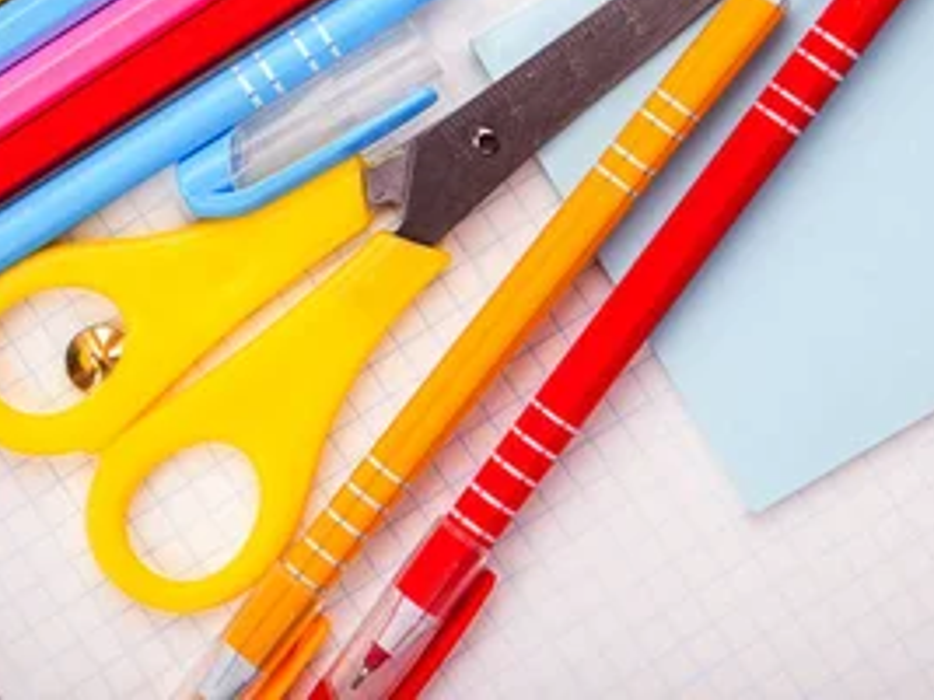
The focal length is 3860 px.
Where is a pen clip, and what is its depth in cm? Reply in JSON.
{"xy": [309, 131], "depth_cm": 54.2}
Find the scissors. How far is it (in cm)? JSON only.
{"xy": [337, 309], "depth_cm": 53.8}
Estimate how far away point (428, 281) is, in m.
0.540
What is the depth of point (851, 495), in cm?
53.9
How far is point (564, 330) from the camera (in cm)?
54.5
